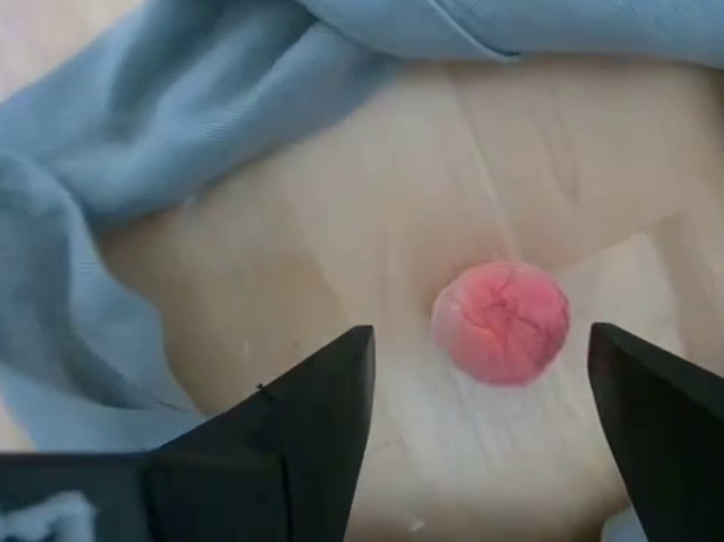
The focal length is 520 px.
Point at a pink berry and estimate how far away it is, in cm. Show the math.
Pixel: (501, 322)
Endpoints: (460, 369), (544, 270)
Size in the image = sqrt((544 - 460)^2 + (369 - 270)^2) = 130 px
True size ≈ 2.9 cm
Distance from the camera = focal length * true size / size in the image = 520 * 2.9 / 130 = 11.6 cm
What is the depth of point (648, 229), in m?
0.138
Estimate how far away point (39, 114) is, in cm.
10.5
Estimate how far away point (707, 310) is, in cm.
14.4
